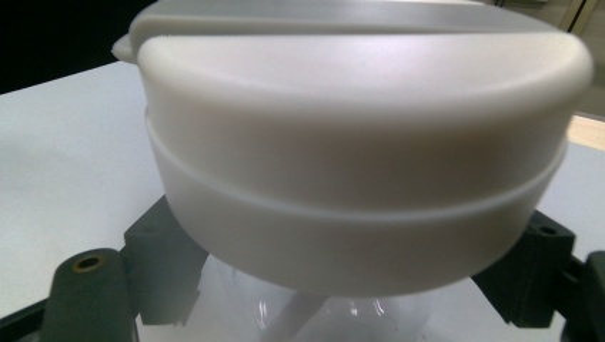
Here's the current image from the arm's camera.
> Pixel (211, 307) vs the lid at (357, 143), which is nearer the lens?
The lid at (357, 143).
